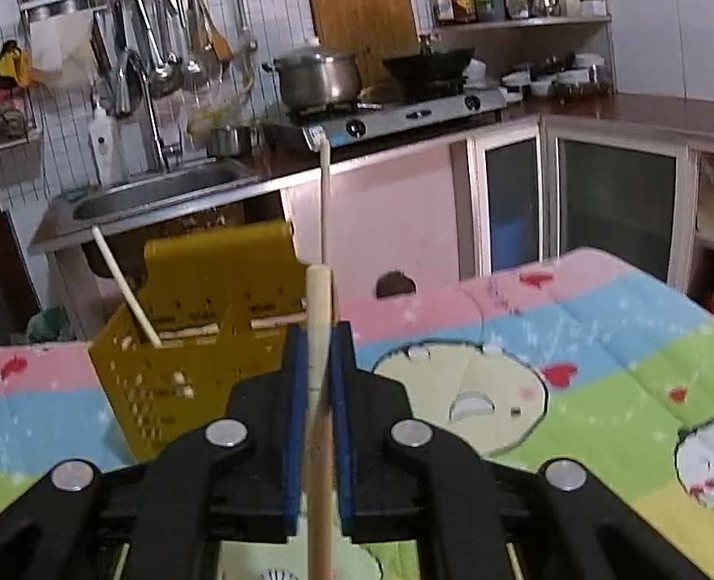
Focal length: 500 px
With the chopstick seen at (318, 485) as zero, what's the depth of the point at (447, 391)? Seen from the camera, the point at (447, 391) lies further off than the chopstick seen at (318, 485) by about 27.4 cm.
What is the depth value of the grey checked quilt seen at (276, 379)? I don't see the grey checked quilt anywhere in the frame.
